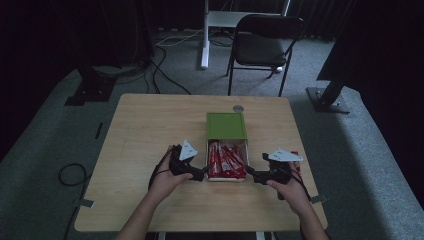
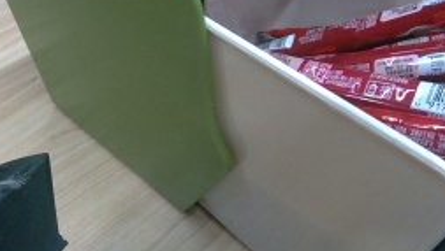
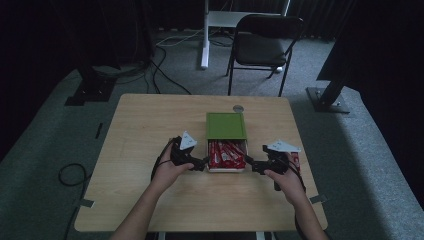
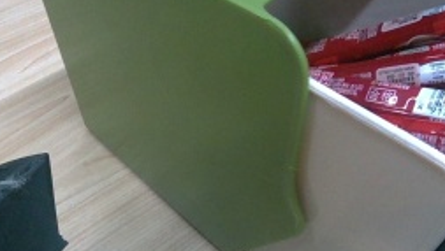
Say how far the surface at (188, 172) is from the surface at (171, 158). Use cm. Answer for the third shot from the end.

Around 1.0 cm

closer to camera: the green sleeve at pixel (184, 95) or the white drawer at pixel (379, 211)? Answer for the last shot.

The white drawer

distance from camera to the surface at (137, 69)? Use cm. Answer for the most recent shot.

Around 14.1 cm

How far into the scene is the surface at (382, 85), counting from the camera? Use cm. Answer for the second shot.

Around 14.8 cm

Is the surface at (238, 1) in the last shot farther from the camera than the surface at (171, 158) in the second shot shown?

No

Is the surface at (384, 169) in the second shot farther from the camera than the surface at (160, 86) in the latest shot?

No

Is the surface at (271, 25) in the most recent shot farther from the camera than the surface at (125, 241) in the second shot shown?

No

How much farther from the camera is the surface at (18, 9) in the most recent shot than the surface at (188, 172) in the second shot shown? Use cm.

16.7 cm

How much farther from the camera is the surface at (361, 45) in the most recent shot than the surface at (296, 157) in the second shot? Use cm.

7.0 cm

